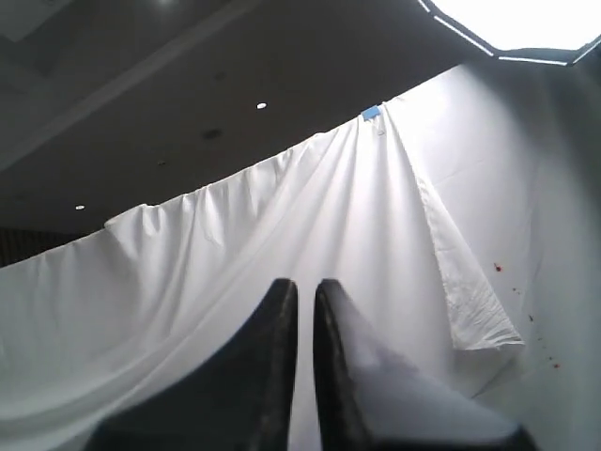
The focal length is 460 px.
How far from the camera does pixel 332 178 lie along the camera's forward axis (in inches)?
50.47

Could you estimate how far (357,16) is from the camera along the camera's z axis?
7.533ft

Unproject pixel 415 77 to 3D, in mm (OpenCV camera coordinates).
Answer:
(688, -764, 2758)

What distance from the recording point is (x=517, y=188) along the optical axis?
1.148 m

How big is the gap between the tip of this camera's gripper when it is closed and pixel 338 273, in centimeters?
112.5

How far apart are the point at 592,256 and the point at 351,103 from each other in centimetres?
203.2

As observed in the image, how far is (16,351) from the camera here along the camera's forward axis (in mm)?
1531

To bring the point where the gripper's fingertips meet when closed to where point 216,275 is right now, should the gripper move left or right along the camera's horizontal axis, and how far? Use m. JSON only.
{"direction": "left", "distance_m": 0.245}

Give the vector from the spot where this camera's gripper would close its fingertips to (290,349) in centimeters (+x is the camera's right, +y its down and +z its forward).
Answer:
(-0.3, -0.3, -2.0)

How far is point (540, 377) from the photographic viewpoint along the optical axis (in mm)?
1071

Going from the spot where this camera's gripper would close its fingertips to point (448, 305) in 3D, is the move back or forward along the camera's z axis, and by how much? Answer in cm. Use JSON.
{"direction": "forward", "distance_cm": 99.9}

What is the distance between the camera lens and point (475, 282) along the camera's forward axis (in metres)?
1.112

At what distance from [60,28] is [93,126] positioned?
1.849 ft

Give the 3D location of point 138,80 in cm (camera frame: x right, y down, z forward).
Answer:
(-85.3, -66.8, 246.8)

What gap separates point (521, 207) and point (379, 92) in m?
1.860

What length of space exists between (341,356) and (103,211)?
3.877 meters

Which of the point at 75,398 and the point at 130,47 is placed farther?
the point at 130,47

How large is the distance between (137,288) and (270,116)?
1772mm

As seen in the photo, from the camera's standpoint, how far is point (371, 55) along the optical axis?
8.387ft

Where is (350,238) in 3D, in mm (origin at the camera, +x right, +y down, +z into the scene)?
(137, 85, 1233)

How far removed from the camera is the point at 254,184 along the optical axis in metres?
1.355

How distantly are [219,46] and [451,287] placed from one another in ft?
5.792

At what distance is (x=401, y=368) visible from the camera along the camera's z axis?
0.248 ft

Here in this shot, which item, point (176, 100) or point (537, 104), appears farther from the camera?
point (176, 100)

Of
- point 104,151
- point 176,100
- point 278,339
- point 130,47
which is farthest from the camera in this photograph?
point 104,151

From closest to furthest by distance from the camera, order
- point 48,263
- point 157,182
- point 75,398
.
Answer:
point 75,398 → point 48,263 → point 157,182

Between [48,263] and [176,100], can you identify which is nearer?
[48,263]
